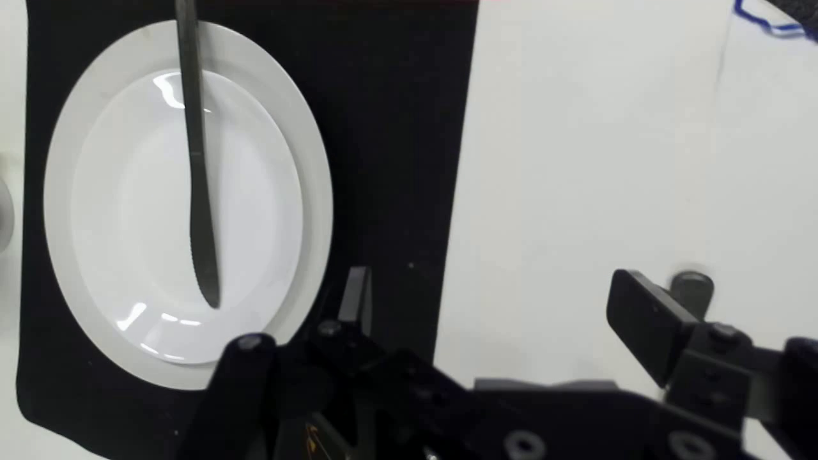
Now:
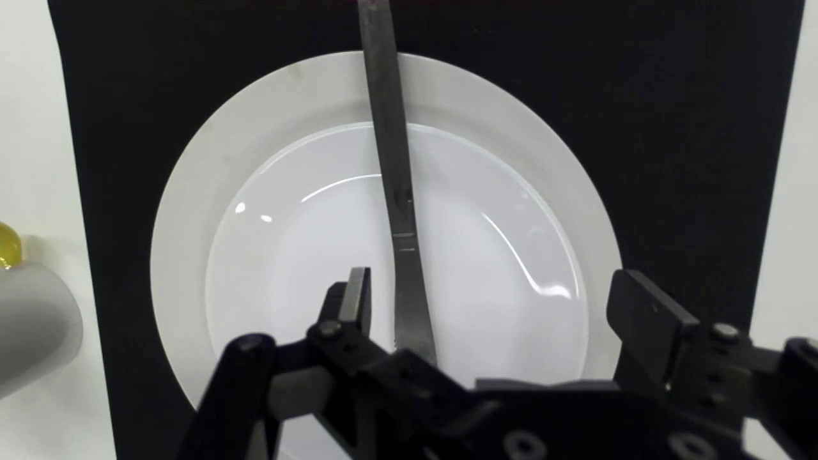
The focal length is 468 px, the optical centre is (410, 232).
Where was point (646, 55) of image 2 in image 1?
[379, 36]
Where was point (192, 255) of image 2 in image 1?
[72, 164]
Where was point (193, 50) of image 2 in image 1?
[103, 20]
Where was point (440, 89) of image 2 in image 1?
[228, 49]
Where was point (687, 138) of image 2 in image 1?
[405, 101]
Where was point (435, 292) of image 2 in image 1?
[223, 205]
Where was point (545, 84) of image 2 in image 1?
[314, 54]
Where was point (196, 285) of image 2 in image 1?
[72, 187]
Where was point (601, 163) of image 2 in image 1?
[348, 117]
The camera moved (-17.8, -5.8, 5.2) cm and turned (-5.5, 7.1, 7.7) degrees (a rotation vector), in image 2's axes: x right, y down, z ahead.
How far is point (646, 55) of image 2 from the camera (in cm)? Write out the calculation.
Same point in image 1: (379, 36)
Lens distortion: small
With the camera's turn undone = (379, 36) rotated by (5.5, -7.1, -7.7) degrees = (286, -13)
Parallax in x = 286 - 646 = -360 px
Pixels from centre = 286 - 410 = -124 px
Depth = (focal length × move right - pixels from centre × move ahead) / parallax = (468 × (-17.8) - (-124) × 5.2) / (-360) = (-8330.4 - (-644.8)) / (-360) = -7685.6 / (-360) = 21.3 cm
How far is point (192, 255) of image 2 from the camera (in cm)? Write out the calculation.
Same point in image 1: (72, 164)
Lens distortion: small
With the camera's turn undone = (72, 164) rotated by (5.5, -7.1, -7.7) degrees = (-42, 164)
Parallax in x = -42 - 192 = -234 px
Pixels from centre = -42 - 410 = -452 px
Depth = (focal length × move right - pixels from centre × move ahead) / parallax = (468 × (-17.8) - (-452) × 5.2) / (-234) = (-8330.4 - (-2350.4)) / (-234) = -5980 / (-234) = 25.6 cm
